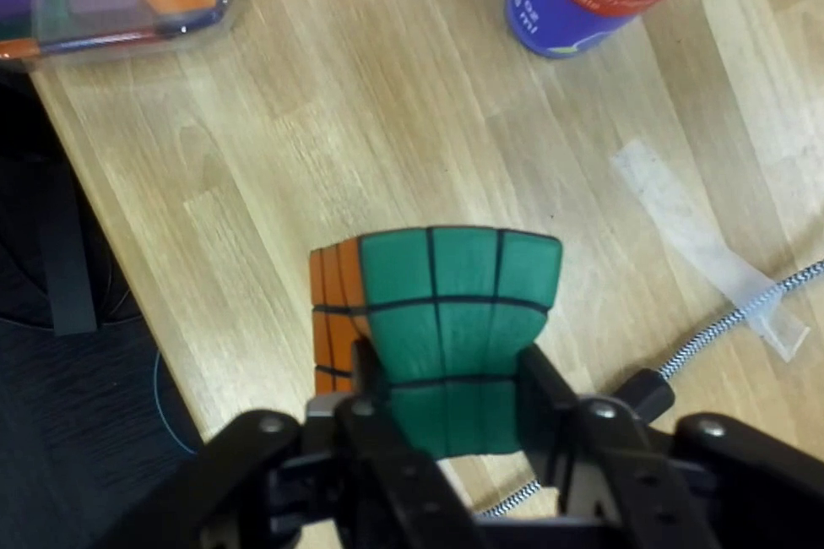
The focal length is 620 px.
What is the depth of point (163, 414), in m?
1.024
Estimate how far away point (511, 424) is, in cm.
16.0
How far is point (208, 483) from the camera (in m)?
0.102
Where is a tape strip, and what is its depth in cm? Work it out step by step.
Location: (696, 239)
Opposite edges: (618, 151), (799, 345)
Span in the image = √((799 − 618)² + (345 − 151)²) = 265 px
Actual span ≈ 12.9 cm
Depth = focal length × actual span / span in the image = 620 × 12.9 / 265 = 30.2 cm
